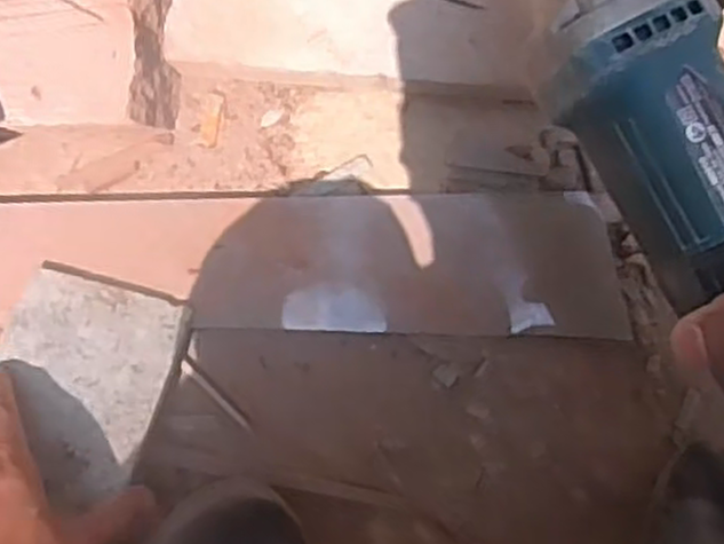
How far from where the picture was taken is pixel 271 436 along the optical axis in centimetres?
57.3

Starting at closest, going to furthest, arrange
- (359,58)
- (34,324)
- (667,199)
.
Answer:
(667,199), (359,58), (34,324)

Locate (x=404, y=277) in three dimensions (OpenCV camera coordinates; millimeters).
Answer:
(26, 3, 554)

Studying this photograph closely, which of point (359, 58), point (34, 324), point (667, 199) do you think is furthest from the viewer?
point (34, 324)

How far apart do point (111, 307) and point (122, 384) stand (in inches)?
1.92

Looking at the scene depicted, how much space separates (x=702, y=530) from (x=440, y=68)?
0.927ft

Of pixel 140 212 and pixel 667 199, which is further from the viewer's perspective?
pixel 140 212

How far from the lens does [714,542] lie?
47.0 cm

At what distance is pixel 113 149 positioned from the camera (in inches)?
22.84

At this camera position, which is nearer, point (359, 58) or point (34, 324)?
point (359, 58)

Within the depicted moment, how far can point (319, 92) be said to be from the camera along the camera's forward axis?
56.1cm

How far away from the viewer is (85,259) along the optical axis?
22.11 inches

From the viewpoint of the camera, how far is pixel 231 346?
57.3 cm

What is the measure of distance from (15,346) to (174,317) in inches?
3.62

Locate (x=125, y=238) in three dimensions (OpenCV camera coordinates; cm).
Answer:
(-14.7, -2.2, 55.7)

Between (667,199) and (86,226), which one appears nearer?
(667,199)

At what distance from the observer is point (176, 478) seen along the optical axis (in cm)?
57.5

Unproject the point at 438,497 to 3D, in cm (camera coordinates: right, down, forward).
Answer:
(4.7, 13.7, 55.9)

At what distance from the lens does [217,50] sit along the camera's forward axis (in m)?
0.49

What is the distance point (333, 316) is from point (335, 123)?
123 mm

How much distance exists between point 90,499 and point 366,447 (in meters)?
0.16

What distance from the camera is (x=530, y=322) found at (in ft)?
1.84

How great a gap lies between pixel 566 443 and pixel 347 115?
0.810 feet
